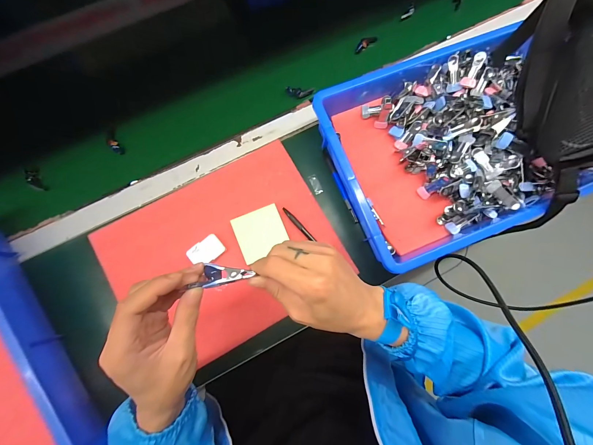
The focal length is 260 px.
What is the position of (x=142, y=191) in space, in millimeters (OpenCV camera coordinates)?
(-260, -51, 444)

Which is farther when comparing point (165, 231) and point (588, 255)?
point (588, 255)

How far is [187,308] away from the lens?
0.246m

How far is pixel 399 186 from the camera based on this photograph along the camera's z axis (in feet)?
1.467

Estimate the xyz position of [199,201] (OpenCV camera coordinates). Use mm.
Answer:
(-162, -34, 440)

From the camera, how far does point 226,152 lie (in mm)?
464

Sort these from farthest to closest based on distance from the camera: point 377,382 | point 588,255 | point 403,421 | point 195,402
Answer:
point 588,255
point 377,382
point 195,402
point 403,421

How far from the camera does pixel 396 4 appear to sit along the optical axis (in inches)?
20.06

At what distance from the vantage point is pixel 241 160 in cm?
46.1

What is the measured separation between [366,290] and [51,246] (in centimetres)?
49.2

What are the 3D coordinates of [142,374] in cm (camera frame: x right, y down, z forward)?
(-12.9, 12.7, 22.1)

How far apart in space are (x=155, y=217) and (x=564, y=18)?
24.37 inches

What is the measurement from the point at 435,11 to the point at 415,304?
0.572m

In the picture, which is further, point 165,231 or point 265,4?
point 265,4

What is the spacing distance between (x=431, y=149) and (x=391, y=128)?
7.5 centimetres

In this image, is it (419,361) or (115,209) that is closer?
(419,361)

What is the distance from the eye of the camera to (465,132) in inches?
16.53

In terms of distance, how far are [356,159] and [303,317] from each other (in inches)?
11.68

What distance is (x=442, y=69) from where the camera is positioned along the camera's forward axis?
0.432 meters

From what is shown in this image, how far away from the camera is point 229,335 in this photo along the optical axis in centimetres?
39.5

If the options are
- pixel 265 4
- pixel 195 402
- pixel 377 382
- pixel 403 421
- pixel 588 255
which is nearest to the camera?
pixel 403 421

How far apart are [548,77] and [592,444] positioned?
0.421 m

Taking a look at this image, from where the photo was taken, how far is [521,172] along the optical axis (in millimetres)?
394
